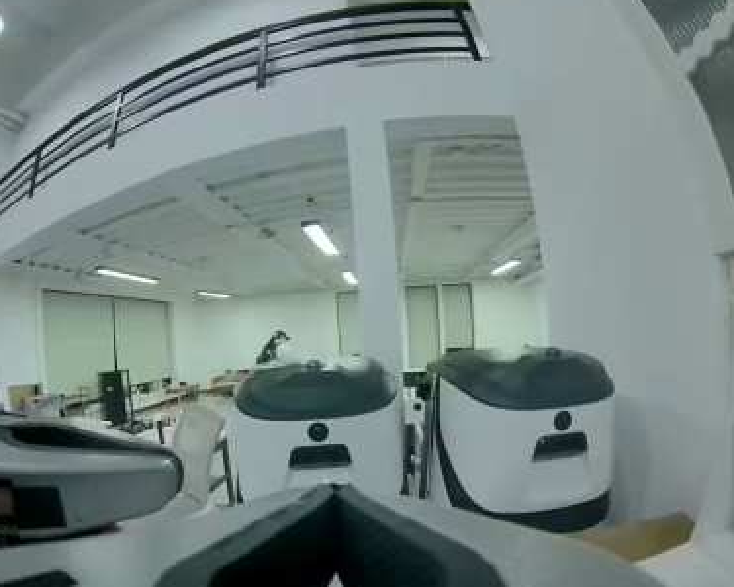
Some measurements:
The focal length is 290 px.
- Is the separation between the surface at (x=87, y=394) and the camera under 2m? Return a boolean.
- false
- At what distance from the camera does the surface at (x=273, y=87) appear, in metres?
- 1.722m
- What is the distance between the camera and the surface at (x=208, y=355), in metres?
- 6.103m
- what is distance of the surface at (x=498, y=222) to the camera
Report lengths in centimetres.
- 386.6cm
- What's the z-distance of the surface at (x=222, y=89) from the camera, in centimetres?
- 199.6cm
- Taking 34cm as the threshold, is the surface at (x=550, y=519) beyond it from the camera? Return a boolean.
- true
